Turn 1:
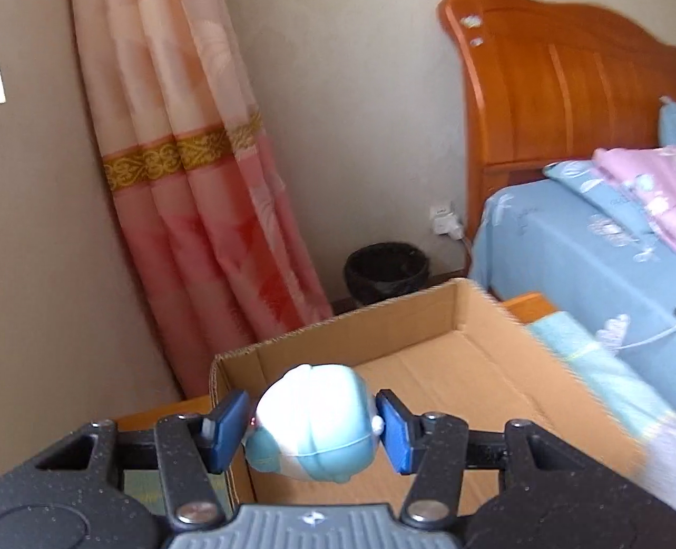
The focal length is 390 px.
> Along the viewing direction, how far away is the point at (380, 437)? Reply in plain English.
12.7 centimetres from the camera.
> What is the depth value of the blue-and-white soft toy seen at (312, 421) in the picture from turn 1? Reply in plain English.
Its depth is about 11.9 centimetres.
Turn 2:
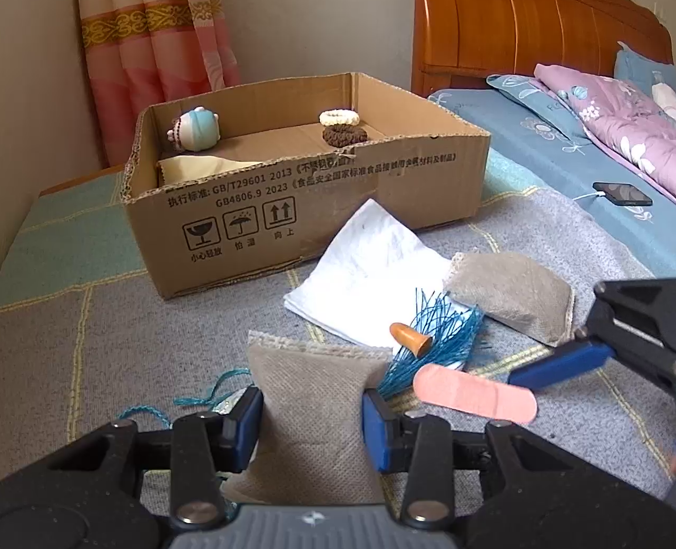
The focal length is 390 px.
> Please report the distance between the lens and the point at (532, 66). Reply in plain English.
It's 114.4 centimetres away.
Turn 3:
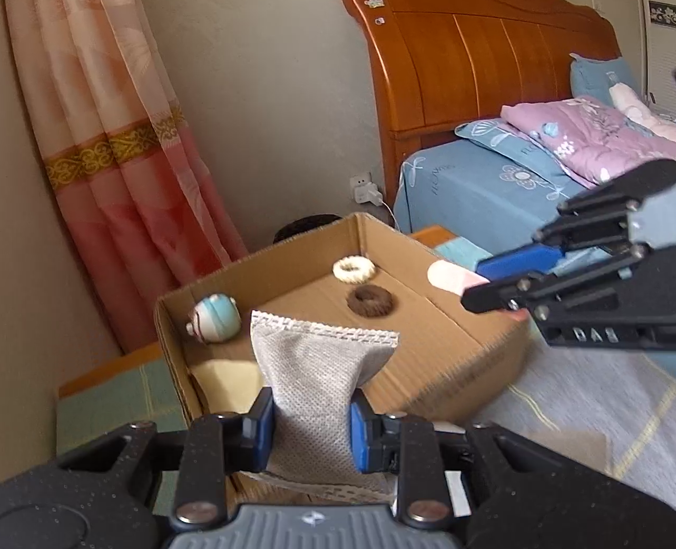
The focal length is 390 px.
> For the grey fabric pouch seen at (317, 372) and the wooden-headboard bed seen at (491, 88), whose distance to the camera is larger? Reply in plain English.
the wooden-headboard bed
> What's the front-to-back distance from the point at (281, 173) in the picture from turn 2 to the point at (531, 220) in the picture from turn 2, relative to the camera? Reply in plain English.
It's 9.4 centimetres deeper.
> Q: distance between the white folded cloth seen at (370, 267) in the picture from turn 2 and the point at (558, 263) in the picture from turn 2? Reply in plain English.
Best guess: 15.5 centimetres.
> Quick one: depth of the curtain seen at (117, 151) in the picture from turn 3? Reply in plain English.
Maybe 62.5 centimetres.
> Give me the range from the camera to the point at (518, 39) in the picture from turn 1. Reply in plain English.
Roughly 95.2 centimetres from the viewpoint.
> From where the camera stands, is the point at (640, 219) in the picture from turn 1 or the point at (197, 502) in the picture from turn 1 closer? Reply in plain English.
Pretty sure it's the point at (197, 502) in the picture from turn 1.
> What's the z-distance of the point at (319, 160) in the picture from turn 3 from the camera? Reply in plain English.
About 127.4 centimetres.
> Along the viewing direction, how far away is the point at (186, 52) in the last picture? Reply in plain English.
I'd say 92.6 centimetres.
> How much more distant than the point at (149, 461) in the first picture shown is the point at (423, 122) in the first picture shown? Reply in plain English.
Close to 104.2 centimetres.
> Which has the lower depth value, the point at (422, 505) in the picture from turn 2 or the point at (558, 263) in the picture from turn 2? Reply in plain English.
The point at (422, 505) in the picture from turn 2 is closer to the camera.
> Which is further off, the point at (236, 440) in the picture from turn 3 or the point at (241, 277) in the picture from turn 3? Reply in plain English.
The more distant is the point at (241, 277) in the picture from turn 3.
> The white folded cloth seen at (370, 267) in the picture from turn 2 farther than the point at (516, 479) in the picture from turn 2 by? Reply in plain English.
Just about 18.9 centimetres.
